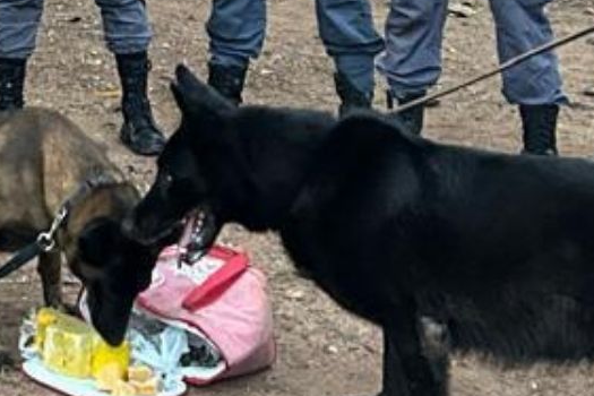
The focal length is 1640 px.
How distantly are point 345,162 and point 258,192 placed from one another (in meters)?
0.24

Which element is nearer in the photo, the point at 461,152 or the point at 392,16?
the point at 461,152

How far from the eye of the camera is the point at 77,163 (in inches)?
186

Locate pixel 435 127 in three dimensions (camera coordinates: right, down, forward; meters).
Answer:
(0.63, -0.32, 7.54)

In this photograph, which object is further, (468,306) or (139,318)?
(139,318)

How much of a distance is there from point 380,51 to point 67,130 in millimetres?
2060

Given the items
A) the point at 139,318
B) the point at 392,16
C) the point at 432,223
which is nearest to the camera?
the point at 432,223

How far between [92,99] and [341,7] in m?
1.69

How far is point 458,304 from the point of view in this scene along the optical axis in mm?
4082

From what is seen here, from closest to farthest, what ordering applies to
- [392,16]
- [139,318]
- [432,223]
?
[432,223] → [139,318] → [392,16]

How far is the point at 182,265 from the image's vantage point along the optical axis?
14.9 feet

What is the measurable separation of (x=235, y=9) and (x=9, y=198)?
2049mm

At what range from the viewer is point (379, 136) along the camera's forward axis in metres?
4.12

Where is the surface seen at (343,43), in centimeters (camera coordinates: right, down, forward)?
(18, -61, 653)

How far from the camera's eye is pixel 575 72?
863cm

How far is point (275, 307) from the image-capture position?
17.7 feet

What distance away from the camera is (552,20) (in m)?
9.84

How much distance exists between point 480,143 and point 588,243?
11.0 ft

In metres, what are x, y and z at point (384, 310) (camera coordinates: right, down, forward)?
(0.22, 0.28, 4.13)

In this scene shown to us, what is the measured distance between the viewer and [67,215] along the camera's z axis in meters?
4.65

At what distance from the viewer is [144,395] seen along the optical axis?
4.57 meters

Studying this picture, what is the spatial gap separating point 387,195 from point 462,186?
185mm

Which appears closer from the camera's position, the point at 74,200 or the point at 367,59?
the point at 74,200
